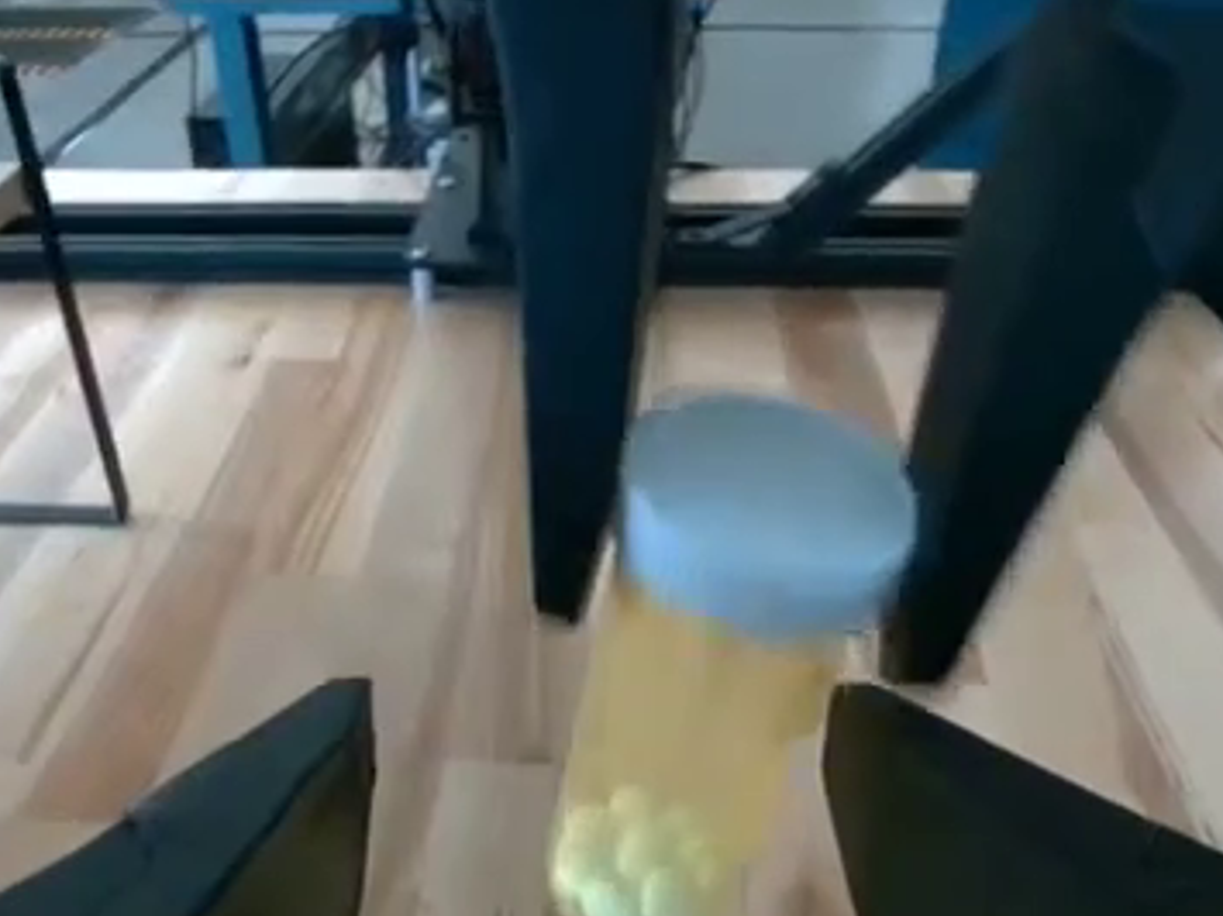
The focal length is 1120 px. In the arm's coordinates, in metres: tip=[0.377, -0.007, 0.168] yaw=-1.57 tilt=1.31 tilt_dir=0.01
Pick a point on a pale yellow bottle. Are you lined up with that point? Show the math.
Pale yellow bottle: pixel (714, 704)
Going straight down, the gripper lands at: (623, 736)
Error right in the image ≈ 0.009 m
Error up in the image ≈ -0.001 m
Image right, in the arm's axes = (cos(yaw), sin(yaw)) = (cos(-1.57), sin(-1.57)) = (0.001, -1.000)
Image up, in the arm's axes = (-sin(yaw), cos(yaw)) = (1.000, 0.001)
Move = error right × image right + error up × image up = 0.009 × (0.001, -1.000) + (-0.001) × (1.000, 0.001) = (-0.001, -0.009) m
Goal = tip + move = (0.377, -0.007) + (-0.001, -0.009) = (0.376, -0.016) m
Length of the move = √((-0.001)² + (-0.009)²) = 0.009 m
Lined up (within 0.02 m)? 0.009 < 0.02, so yes
